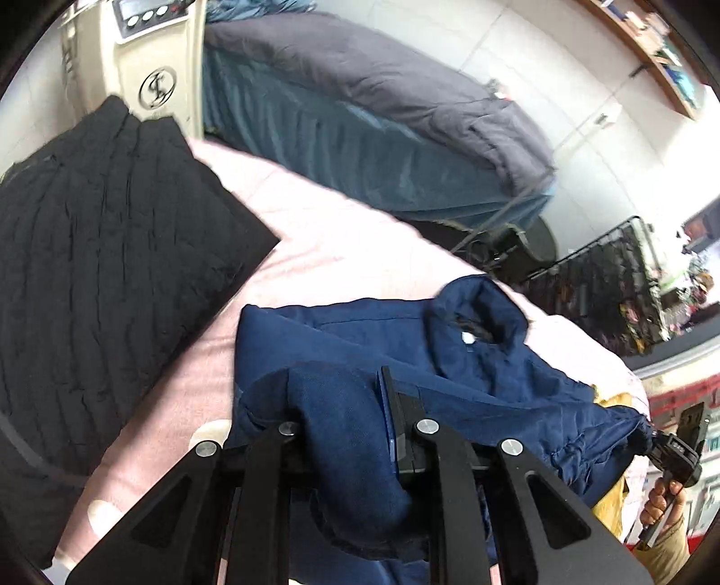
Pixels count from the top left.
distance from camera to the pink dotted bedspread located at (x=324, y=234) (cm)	35.5
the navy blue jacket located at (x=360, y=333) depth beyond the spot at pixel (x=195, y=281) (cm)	8.4
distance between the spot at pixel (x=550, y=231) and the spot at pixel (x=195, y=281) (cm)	142.7
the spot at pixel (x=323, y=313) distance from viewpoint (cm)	29.3
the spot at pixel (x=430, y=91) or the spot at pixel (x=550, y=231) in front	spot at pixel (x=430, y=91)
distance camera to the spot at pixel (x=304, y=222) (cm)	35.3
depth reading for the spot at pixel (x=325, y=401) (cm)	8.6
